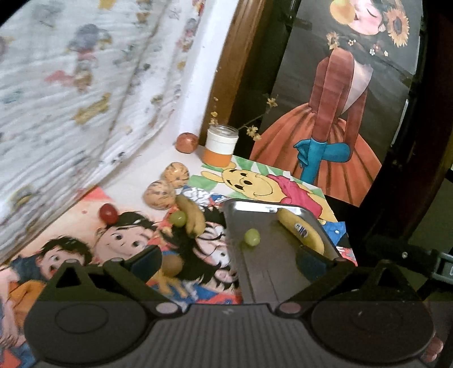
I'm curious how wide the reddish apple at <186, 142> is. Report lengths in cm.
around 6.5 centimetres

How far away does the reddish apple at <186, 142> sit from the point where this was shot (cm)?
around 57.7 centimetres

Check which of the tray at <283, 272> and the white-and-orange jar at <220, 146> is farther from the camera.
the white-and-orange jar

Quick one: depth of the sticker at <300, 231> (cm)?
around 36.2 centimetres

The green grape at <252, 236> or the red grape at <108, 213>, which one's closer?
the red grape

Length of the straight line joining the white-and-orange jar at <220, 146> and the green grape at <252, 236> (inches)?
around 11.4 inches

